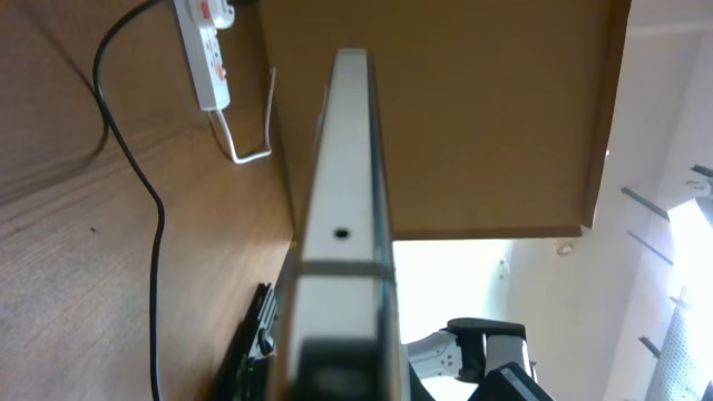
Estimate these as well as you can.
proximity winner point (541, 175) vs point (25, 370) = point (25, 370)
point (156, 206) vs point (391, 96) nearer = point (156, 206)
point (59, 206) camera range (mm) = 262
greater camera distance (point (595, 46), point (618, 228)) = point (618, 228)
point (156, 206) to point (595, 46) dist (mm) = 913
